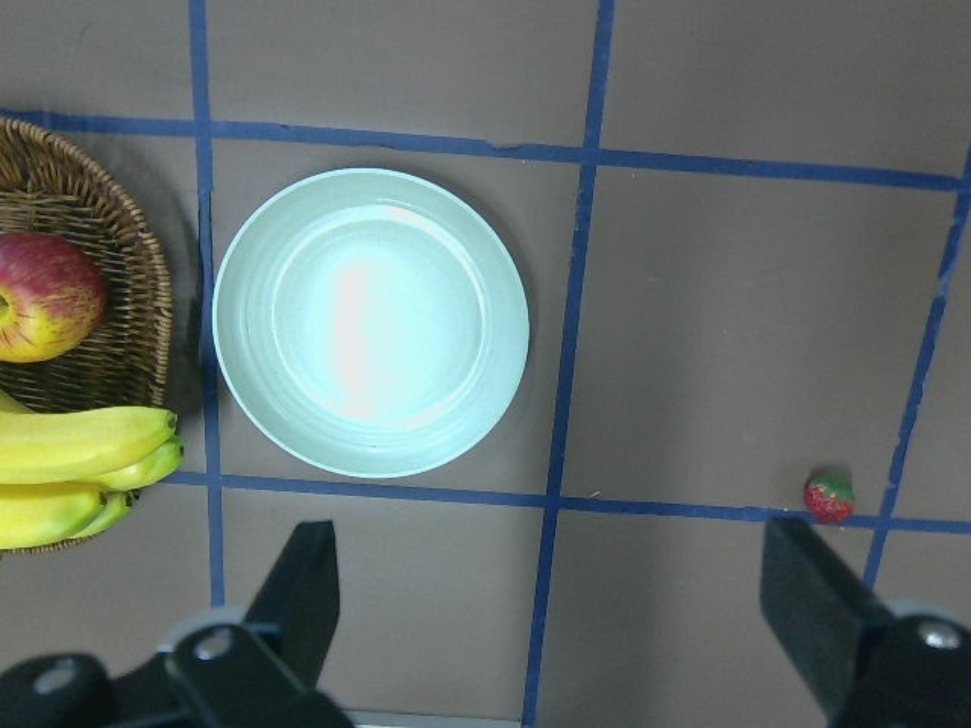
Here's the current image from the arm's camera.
- Looking at the picture, would you say the strawberry @ column 827, row 493 is left or right of the plate @ column 372, row 322?
- right
- quick one: in the image, would the plate @ column 372, row 322 go down or up to get to the strawberry @ column 827, row 493?
- down
- Does a 500 mm forward stroke of the gripper leave the fingertips short of the plate @ column 372, row 322? (yes/no)
- no
